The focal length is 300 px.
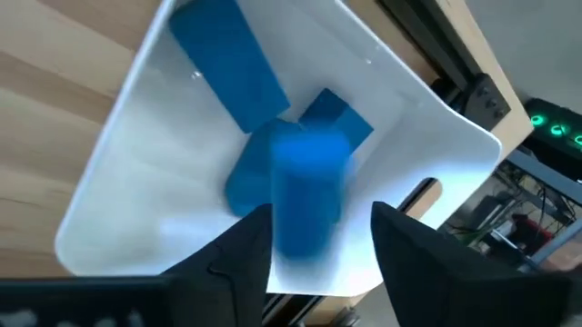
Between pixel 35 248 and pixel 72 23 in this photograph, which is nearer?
pixel 72 23

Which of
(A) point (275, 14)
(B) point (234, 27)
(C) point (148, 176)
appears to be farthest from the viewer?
(C) point (148, 176)

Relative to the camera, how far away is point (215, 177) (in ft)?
0.67

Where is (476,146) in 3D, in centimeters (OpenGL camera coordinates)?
(11.1, 1.1, -18.1)

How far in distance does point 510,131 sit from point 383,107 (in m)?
0.20

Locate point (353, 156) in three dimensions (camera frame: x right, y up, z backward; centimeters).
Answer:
(4.7, 0.7, -24.4)

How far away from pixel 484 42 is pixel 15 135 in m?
0.31

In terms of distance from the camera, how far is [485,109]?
0.24m

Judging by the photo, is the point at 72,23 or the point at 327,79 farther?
the point at 327,79

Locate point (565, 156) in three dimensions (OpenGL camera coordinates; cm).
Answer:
(144.7, 4.4, -157.4)

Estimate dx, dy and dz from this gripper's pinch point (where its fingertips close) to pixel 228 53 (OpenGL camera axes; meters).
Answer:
(-0.040, 0.068, -0.020)

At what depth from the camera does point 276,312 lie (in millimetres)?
326

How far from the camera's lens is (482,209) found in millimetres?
2008

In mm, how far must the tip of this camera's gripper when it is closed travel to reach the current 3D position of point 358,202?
143

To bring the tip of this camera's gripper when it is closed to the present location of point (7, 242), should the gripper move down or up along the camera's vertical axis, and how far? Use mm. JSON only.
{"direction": "down", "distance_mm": 29}

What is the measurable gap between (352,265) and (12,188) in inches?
8.58

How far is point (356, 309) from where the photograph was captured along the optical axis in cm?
41.2

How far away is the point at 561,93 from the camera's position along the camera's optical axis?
163.5 cm

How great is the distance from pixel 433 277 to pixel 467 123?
0.441 feet

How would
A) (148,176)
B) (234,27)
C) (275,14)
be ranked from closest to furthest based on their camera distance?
(234,27) < (275,14) < (148,176)

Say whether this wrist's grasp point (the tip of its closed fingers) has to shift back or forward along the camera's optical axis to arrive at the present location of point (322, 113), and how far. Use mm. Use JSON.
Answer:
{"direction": "forward", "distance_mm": 76}

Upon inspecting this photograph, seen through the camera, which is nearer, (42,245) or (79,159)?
(79,159)

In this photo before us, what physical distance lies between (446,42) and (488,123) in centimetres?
9.9

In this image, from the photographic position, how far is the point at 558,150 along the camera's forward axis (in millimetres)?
1587

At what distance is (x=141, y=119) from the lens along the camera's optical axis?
163 millimetres

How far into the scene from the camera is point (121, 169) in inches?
6.87

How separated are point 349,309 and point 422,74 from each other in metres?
0.33
